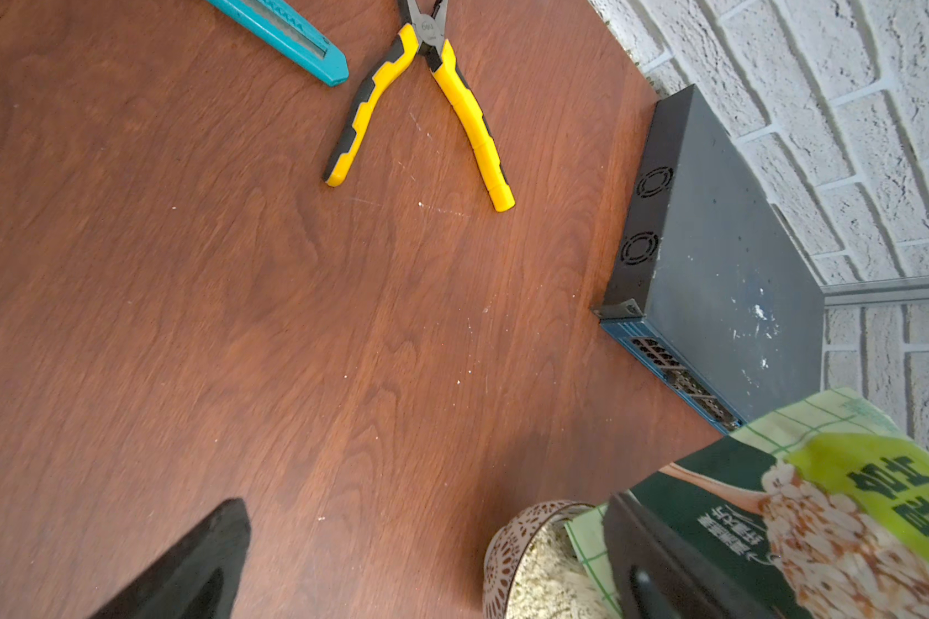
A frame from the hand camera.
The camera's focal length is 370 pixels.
Question: Which way should the gripper move sideways to line up with the teal cutter at column 291, row 42, left or right?
(a) right
(b) left
Answer: (b)

Question: Is 10 centimetres of forward travel too little to carry the fingertips to the point where they line up with the teal cutter at column 291, row 42?
(a) No
(b) Yes
Answer: (b)

Question: Is the yellow-black cutter at column 421, row 37 farther from the gripper's fingertips than 53 centimetres, taking the shortest straight path?
(a) Yes
(b) No
Answer: (b)

Question: Which vertical direction, in this photo, should the gripper move to close the distance between itself and the teal cutter at column 291, row 42?
(a) down
(b) up
Answer: (b)

